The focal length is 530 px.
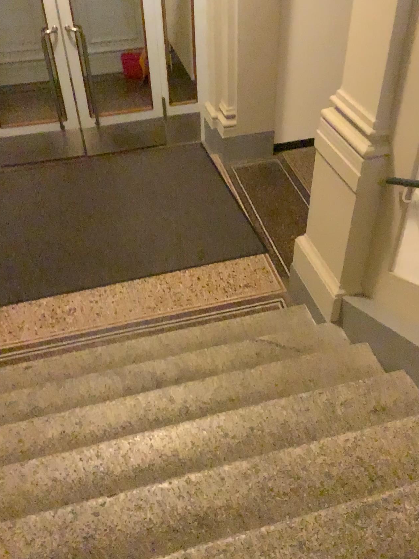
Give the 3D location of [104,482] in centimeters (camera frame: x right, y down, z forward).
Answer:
(-42, 82, 213)

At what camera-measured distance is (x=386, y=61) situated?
2.28 meters

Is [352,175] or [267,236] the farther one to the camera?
[267,236]

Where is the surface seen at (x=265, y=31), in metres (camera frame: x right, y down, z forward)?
(0.50, -2.21, 4.66)

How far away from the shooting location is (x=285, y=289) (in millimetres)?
3817

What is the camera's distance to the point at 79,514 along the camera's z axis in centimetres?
191

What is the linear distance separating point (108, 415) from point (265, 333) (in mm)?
1094

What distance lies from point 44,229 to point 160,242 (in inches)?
40.2

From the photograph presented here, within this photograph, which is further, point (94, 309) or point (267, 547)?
point (94, 309)

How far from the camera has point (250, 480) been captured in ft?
6.55

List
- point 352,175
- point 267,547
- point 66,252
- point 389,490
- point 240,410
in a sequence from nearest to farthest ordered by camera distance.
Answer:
point 267,547 → point 389,490 → point 240,410 → point 352,175 → point 66,252

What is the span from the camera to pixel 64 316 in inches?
147

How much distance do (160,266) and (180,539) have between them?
2496mm

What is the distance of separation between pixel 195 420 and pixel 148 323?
4.17ft

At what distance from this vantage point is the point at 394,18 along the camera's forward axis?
2179 mm

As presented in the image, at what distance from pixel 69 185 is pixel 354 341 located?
3194 millimetres

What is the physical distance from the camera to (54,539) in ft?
6.13

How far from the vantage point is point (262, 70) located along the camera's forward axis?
4.89m

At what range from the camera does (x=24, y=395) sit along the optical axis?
2905 mm

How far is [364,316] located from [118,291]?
1.85 metres

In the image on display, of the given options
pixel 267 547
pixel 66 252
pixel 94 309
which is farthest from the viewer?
pixel 66 252

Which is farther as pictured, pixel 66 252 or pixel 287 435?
pixel 66 252

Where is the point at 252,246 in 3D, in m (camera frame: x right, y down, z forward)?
(0.35, -0.26, 4.24)
